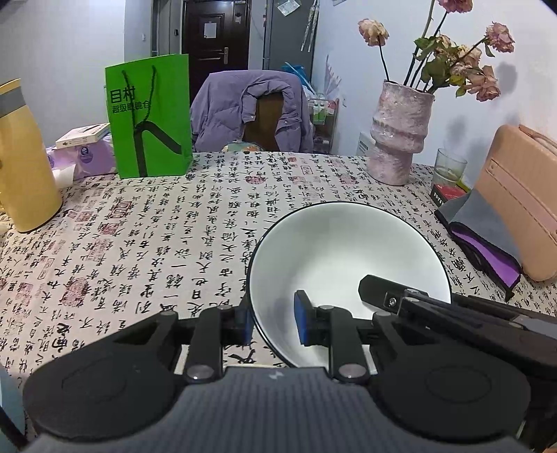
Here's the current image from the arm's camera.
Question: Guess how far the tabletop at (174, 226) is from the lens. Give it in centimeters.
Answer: 41.7cm

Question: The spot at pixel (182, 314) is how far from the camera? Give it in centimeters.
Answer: 29.0cm

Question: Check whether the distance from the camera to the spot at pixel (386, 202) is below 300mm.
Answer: no

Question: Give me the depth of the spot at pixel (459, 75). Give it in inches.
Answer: 14.3in

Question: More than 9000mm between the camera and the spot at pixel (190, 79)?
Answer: no

